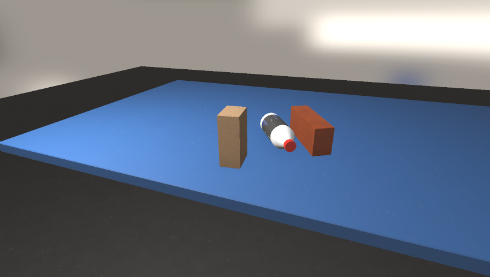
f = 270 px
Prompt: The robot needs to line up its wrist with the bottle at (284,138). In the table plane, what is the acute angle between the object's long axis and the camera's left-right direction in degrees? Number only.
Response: 78

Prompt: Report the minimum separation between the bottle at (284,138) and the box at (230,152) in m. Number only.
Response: 0.072

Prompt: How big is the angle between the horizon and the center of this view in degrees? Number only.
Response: 24

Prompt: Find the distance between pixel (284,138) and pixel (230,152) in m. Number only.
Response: 0.152

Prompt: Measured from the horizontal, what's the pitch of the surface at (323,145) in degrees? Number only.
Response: 90

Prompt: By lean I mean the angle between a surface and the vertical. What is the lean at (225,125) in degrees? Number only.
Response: 0

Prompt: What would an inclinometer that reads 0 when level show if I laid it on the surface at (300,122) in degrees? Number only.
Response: 90

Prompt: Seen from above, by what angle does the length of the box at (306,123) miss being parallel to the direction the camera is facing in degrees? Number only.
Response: 9

